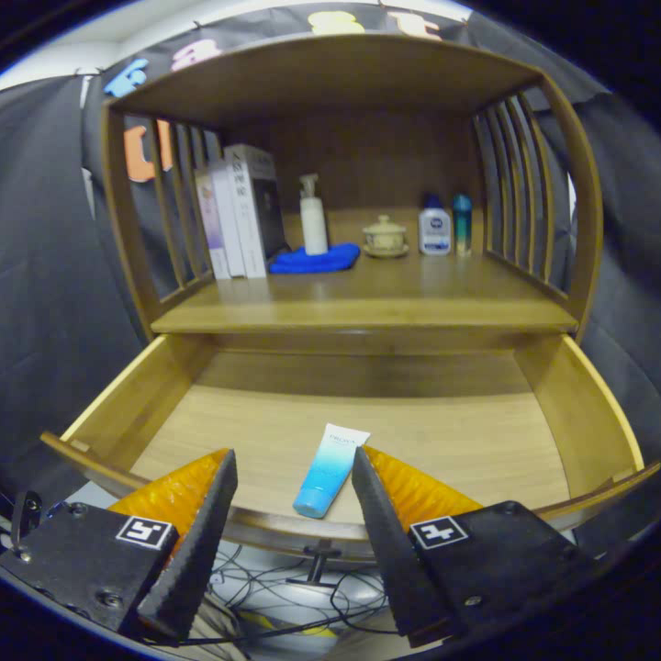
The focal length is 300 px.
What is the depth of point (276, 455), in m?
0.305
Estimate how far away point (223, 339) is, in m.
0.499
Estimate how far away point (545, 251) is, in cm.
27.6
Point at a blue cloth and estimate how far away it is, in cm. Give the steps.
Location: (294, 263)
Opposite edges: (272, 264), (357, 255)
Size in the image = √((357 − 272)² + (264 − 255)²) = 85 px
Physical size ≈ 15.5 cm
Depth = focal length × physical size ÷ size in the image = 300 × 15.5 ÷ 85 = 54.7 cm
